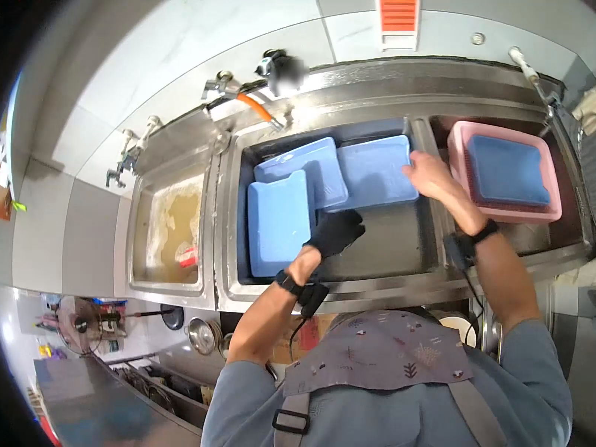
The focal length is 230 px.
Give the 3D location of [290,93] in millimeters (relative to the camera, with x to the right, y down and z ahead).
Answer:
(-34, -365, 574)

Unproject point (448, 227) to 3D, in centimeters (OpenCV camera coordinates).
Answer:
(33.2, 0.6, 43.3)

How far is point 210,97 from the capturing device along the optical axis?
60.1cm

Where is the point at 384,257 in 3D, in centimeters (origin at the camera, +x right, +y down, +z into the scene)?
(23.7, 9.3, 59.7)

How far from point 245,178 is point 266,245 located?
214 millimetres

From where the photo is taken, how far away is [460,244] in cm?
31.0

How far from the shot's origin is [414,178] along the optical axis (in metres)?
0.373

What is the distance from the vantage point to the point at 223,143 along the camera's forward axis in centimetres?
69.2

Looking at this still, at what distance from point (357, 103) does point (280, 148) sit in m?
0.281

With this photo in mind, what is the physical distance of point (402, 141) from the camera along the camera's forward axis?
0.585m

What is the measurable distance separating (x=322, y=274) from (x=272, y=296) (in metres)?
0.265

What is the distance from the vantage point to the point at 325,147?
658 millimetres

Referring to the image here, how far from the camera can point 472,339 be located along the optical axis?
70.8 centimetres

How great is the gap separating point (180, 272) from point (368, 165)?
77.6 centimetres

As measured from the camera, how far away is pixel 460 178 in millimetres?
475

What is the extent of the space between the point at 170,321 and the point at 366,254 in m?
2.329

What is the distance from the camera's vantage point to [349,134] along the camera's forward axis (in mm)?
641

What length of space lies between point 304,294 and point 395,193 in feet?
1.263
